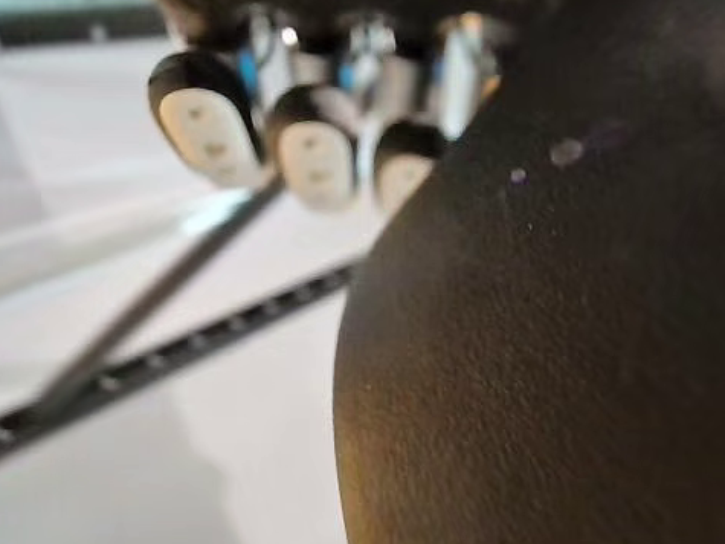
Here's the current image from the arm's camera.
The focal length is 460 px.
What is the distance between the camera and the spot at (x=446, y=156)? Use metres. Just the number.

0.073

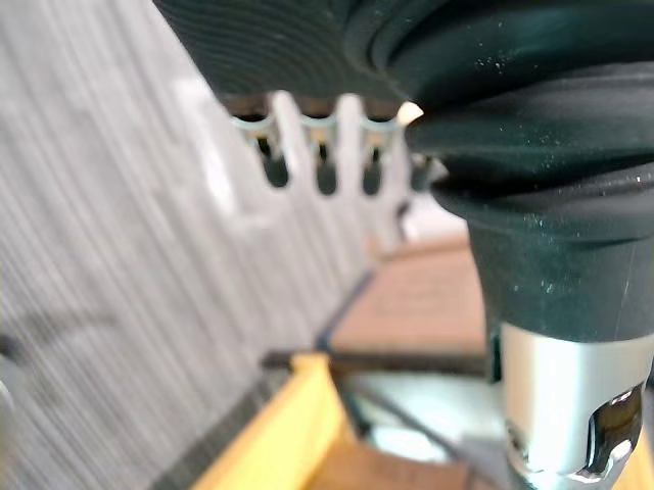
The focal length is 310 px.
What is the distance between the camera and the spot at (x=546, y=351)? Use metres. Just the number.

0.062

